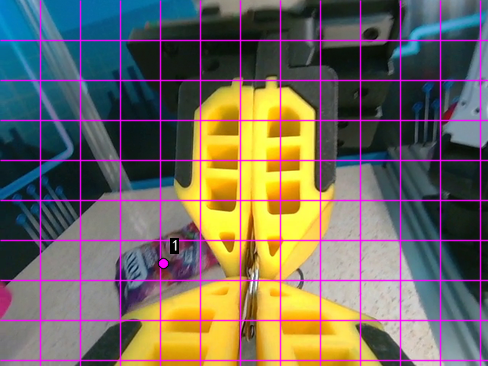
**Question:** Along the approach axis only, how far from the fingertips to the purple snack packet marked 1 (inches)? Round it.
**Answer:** about 11 inches

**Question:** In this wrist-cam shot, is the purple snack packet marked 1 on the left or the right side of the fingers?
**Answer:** left

